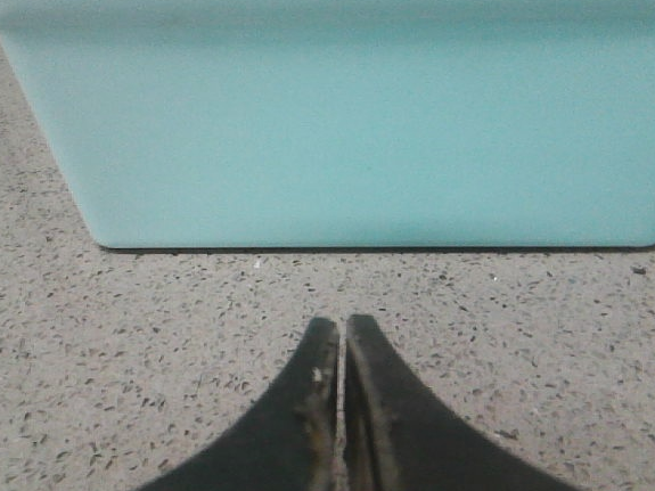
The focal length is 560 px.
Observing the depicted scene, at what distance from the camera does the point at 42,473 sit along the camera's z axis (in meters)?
0.152

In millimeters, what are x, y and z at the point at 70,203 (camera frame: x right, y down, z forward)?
(-114, -19, 253)

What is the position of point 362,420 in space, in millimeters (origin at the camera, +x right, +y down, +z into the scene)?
(5, 26, 86)

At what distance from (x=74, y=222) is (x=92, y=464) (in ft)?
0.390

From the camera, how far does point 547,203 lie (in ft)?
0.643

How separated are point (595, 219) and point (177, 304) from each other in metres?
0.151

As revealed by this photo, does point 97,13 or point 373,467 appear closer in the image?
point 373,467

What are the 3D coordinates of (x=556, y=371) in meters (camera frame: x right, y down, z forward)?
(0.069, 0.038, 0.172)

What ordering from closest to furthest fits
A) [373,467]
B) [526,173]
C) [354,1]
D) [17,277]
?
1. [373,467]
2. [354,1]
3. [526,173]
4. [17,277]

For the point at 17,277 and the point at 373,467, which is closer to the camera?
the point at 373,467

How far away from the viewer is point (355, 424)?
93 mm

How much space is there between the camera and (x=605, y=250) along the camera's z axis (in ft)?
0.705

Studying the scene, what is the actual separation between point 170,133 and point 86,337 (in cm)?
7.2

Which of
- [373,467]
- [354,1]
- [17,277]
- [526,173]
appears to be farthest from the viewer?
[17,277]

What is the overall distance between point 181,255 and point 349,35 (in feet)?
0.354

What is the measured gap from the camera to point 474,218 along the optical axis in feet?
0.663

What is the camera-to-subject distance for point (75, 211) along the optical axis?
247 millimetres

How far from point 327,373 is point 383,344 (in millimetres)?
16

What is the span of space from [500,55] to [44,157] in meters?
0.232

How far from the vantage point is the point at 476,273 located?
207 mm

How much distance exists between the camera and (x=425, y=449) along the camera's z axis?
0.067 meters

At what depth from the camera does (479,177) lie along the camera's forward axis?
0.189 meters

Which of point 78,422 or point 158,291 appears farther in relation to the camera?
point 158,291
